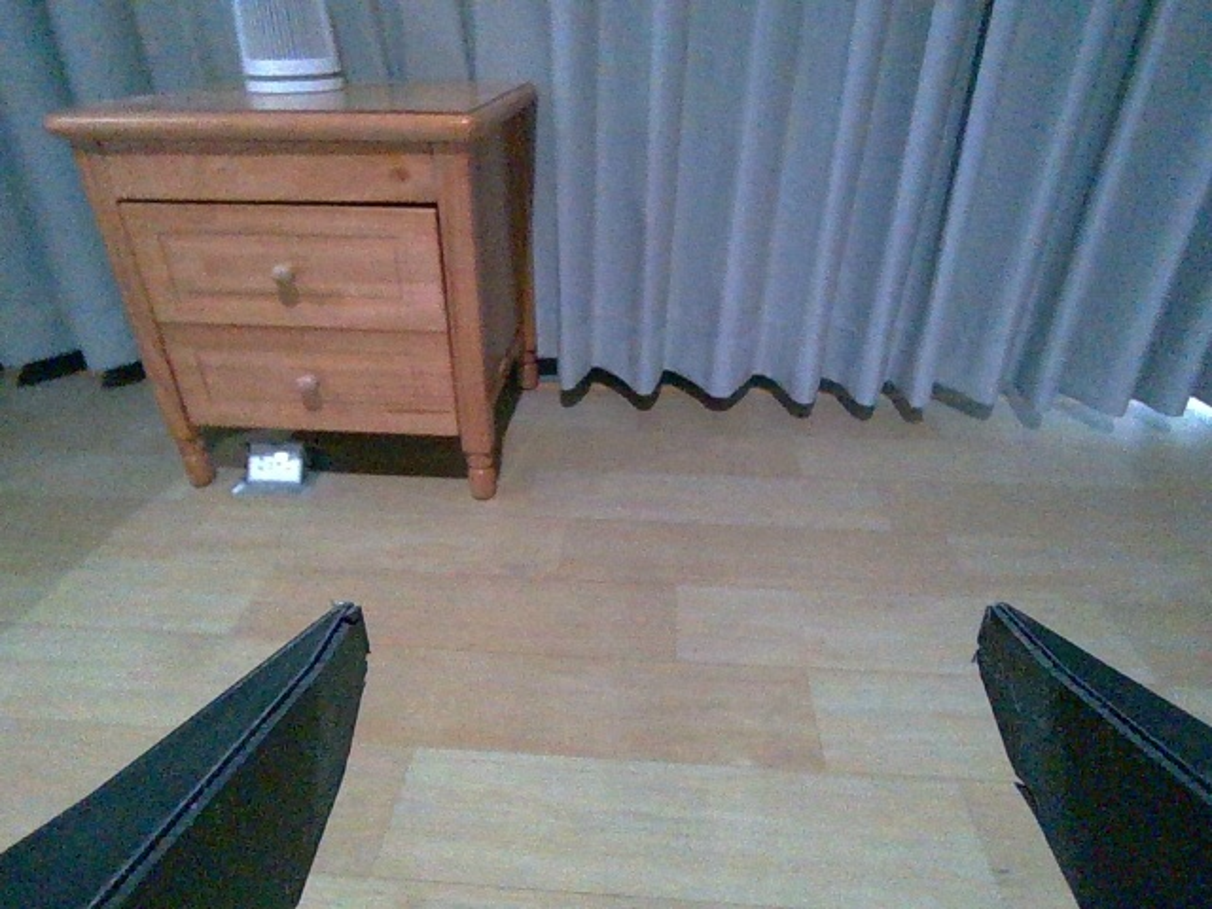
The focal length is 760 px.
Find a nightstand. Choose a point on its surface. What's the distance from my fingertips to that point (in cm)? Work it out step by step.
Where the fingertips would meet: pixel (665, 633), depth ≈ 10.0 cm
Nightstand: pixel (322, 250), depth ≈ 85.9 cm
Forward = object depth - fingertip depth = 85.9 - 10.0 = 75.9 cm
Right of the fingertips ≈ -33.2 cm
Down from the fingertips ≈ -26.6 cm
Total distance = √(forward² + right² + down²) = √(75.9² + (-33.2)² + (-26.6)²) = 87.0 cm
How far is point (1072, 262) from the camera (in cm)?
108.5
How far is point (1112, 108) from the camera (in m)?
0.984
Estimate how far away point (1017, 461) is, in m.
1.166
